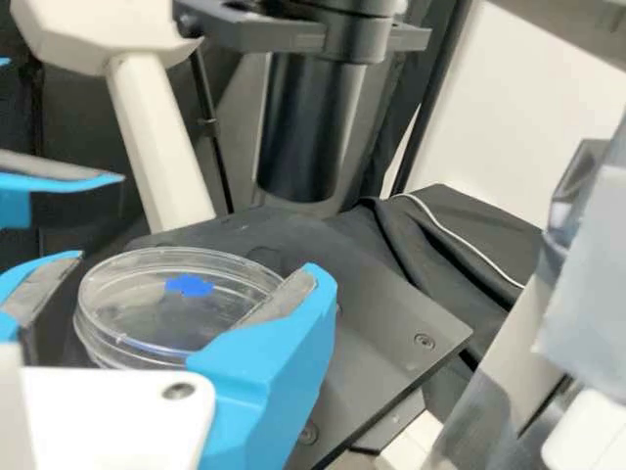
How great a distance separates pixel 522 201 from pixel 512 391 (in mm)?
847

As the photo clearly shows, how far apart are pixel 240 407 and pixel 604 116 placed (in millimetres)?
885

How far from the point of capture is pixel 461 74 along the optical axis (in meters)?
0.91

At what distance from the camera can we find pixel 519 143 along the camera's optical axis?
0.86 metres

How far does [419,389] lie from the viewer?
24.2 centimetres

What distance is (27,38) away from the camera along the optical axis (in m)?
0.31

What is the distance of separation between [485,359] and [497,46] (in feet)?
2.81

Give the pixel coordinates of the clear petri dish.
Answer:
[132, 323]

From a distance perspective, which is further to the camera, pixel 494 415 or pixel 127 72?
pixel 127 72

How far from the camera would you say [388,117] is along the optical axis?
1.00 m

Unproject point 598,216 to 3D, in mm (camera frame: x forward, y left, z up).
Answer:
(97, -63, 4)

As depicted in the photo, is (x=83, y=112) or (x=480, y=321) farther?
(x=83, y=112)

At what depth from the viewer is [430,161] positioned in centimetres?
100.9

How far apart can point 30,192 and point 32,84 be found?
60.0 cm

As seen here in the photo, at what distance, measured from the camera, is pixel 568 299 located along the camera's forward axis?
0.336ft

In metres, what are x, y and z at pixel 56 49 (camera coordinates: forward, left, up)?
(0.304, 0.184, 0.131)

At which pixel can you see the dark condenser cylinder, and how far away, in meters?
[303, 132], 0.190 meters

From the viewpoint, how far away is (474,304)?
0.62 meters

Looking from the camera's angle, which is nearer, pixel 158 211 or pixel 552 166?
pixel 158 211
